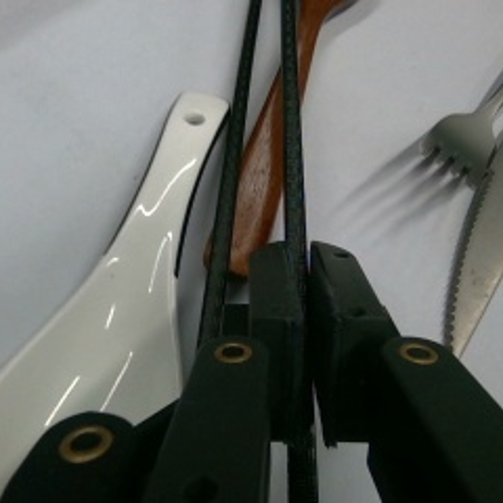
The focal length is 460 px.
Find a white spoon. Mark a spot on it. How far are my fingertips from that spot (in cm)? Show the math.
Where the fingertips would meet: at (296, 281), depth ≈ 11.4 cm
White spoon: at (128, 273), depth ≈ 9.7 cm
Ahead = object depth - fingertip depth = 9.7 - 11.4 = -1.7 cm
Right of the fingertips ≈ -3.7 cm
Down from the fingertips ≈ -0.3 cm
Straight-line distance = √(ahead² + right² + down²) = √((-1.7)² + (-3.7)² + (-0.3)²) = 4.1 cm
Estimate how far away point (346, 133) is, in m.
0.157
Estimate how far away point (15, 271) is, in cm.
12.0
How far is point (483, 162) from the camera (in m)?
0.156
